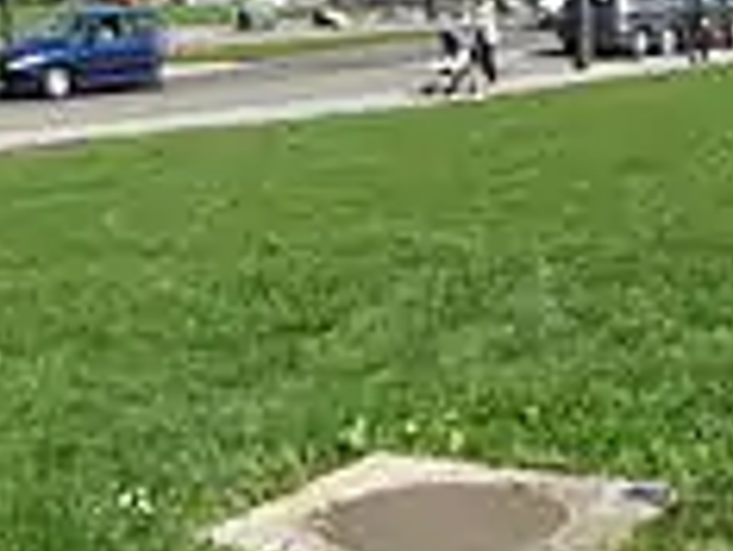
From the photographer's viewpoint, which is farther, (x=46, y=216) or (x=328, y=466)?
(x=46, y=216)

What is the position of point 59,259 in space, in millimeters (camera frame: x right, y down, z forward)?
(-1576, -83, 18491)

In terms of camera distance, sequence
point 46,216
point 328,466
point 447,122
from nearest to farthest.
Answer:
1. point 328,466
2. point 46,216
3. point 447,122

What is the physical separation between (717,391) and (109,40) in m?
37.9

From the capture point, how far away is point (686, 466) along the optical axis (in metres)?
10.4

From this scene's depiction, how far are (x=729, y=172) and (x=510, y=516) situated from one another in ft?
40.3

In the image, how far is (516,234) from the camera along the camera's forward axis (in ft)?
59.3

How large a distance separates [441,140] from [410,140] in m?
0.50

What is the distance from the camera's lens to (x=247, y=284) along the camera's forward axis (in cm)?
1644

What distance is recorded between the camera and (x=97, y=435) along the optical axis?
11.8m

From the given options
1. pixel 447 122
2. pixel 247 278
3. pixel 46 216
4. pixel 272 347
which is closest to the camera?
pixel 272 347

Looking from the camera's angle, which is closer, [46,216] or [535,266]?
[535,266]

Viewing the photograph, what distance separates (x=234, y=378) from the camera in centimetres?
1329

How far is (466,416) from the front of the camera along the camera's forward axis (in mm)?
11767

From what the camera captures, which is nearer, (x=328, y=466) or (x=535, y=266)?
(x=328, y=466)

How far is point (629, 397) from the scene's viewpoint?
39.3ft

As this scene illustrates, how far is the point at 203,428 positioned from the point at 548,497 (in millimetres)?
2186

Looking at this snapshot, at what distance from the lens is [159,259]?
18.1m

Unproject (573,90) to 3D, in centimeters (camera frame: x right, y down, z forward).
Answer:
(239, -212, 4061)

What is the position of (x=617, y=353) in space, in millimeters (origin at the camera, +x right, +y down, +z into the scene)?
(943, 293, 13227)

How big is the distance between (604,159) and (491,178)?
168 centimetres

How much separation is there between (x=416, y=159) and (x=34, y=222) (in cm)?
471

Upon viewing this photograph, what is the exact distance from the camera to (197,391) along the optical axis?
509 inches
